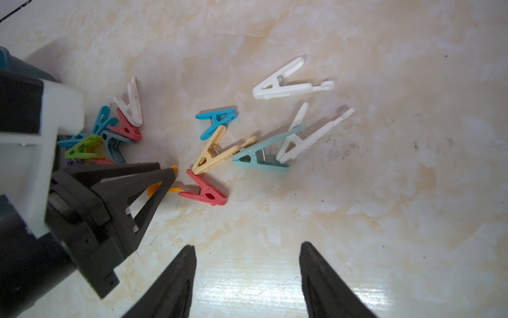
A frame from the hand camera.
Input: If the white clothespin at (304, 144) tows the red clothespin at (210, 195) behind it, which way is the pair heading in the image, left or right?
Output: Right
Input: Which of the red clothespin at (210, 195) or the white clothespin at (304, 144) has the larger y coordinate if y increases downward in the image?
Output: The red clothespin
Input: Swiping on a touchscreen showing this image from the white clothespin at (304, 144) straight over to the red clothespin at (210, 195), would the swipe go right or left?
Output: Left
